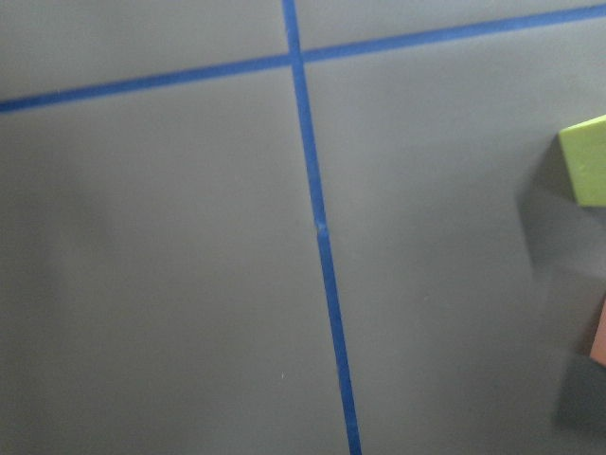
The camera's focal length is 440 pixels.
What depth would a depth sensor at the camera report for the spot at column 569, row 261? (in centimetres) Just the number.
36.0
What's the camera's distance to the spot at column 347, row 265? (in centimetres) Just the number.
36.1
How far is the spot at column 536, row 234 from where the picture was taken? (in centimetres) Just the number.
35.9
